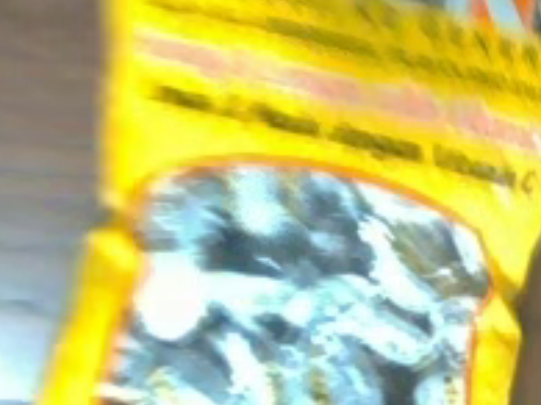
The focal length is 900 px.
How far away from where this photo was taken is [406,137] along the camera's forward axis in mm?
176

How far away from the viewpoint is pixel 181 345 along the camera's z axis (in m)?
0.186

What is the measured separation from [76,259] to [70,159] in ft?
0.076

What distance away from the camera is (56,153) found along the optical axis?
0.669 ft

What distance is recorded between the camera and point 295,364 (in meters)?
0.187

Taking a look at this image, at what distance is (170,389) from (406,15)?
89 mm

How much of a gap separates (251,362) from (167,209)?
0.119ft

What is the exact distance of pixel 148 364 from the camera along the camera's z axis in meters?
0.187

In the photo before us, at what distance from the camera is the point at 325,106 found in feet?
0.571

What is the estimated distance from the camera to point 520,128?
177 mm

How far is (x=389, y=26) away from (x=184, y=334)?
0.243 feet

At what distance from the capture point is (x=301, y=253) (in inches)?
7.18

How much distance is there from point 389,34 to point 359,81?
0.011m

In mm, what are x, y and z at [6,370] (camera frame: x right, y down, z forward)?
(-62, 40, 214)

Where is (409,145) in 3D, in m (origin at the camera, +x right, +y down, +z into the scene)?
(0.027, -0.011, 0.177)

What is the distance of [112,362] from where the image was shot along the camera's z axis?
188 millimetres

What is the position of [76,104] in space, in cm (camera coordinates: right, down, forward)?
(-4.3, -2.2, 20.2)
